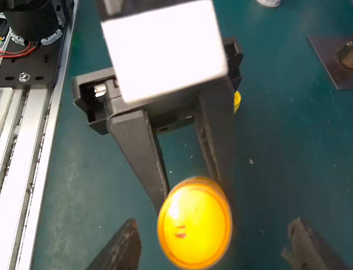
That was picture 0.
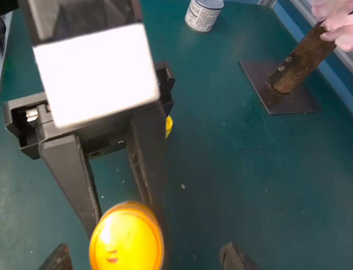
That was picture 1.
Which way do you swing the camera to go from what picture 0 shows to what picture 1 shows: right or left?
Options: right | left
right

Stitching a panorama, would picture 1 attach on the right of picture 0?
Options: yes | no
yes

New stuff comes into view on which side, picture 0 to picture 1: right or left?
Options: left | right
right

